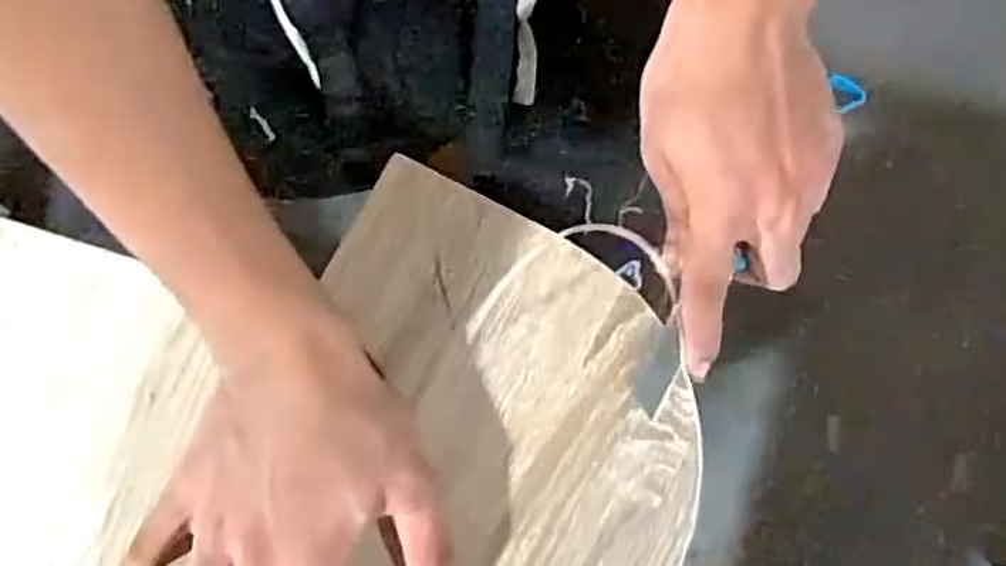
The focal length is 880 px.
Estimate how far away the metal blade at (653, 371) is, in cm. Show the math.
Edge pixels: (677, 327), (638, 404)
Actual size ≈ 4.3 cm
Apparent size = sqrt((677 - 638)^2 + (404 - 327)^2) = 86 px
Distance = focal length * actual size / apparent size = 880 * 4.3 / 86 = 44.0 cm
